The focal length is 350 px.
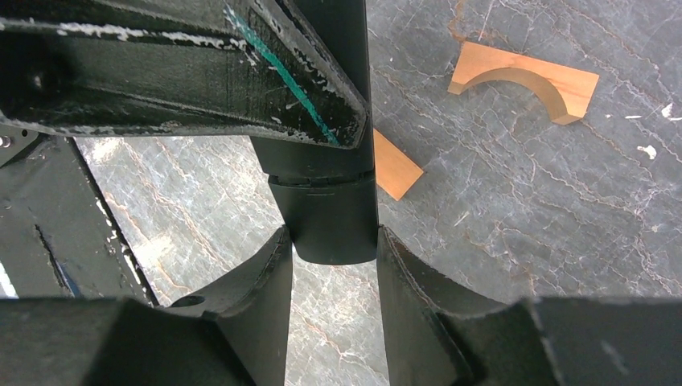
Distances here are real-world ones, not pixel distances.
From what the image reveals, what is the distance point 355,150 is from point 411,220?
14.0 cm

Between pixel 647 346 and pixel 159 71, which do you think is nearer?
pixel 647 346

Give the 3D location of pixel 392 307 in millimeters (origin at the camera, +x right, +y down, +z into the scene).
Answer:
(15, 33, 99)

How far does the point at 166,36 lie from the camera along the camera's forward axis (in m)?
0.070

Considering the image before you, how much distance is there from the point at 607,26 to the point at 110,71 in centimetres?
26.2

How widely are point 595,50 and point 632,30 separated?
22 millimetres

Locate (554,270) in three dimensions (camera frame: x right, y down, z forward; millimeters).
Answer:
(136, 49, 219)

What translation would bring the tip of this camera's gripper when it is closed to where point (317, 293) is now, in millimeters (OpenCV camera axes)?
(-15, 55, 102)

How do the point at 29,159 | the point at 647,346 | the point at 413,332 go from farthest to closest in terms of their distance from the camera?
1. the point at 29,159
2. the point at 413,332
3. the point at 647,346

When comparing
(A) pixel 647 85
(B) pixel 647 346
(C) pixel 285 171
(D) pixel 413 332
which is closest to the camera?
(B) pixel 647 346

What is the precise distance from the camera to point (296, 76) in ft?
0.257

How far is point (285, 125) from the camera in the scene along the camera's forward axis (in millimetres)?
88

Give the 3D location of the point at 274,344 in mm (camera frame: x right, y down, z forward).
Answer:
(-17, 40, 93)

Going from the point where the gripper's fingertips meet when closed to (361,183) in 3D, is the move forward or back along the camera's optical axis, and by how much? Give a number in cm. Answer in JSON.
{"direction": "back", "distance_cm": 2.6}

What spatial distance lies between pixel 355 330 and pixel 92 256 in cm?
22.7

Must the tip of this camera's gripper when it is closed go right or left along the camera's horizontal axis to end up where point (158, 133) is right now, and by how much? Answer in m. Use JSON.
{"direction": "left", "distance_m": 0.042}

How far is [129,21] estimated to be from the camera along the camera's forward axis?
2.69 inches

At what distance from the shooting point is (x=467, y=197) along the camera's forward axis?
0.749 feet

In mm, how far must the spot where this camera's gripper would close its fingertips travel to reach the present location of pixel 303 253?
16

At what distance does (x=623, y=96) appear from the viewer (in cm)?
20.8

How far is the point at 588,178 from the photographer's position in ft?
0.701

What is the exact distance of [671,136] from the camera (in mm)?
204

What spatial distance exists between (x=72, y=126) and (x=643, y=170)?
0.905ft

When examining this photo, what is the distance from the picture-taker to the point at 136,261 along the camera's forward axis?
28.3cm

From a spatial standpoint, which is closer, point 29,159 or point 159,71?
point 159,71

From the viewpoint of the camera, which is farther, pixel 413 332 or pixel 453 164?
pixel 453 164

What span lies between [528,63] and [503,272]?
12.9 cm
